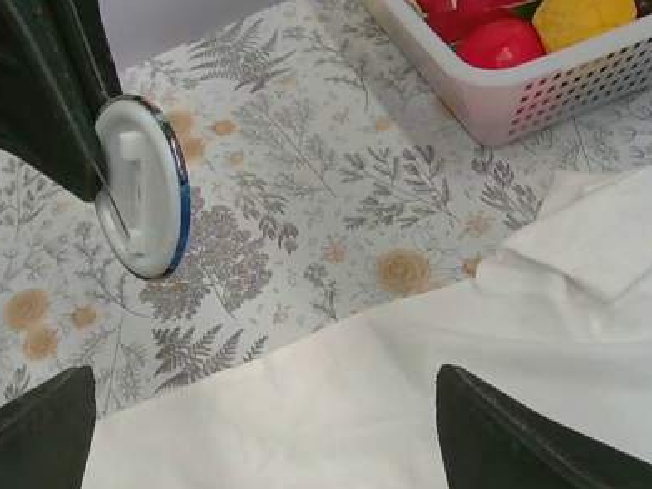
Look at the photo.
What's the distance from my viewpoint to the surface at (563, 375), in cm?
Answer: Approx. 41.9 cm.
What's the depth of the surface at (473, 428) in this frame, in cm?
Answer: Approx. 12.2 cm.
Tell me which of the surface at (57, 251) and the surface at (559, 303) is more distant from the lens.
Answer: The surface at (57, 251).
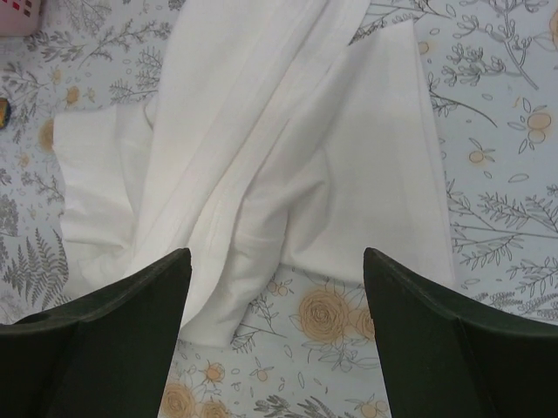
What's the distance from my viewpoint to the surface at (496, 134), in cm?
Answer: Approx. 23.2 cm.
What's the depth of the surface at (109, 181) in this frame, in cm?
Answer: Approx. 34.7 cm.
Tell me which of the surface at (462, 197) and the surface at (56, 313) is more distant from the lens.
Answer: The surface at (462, 197).
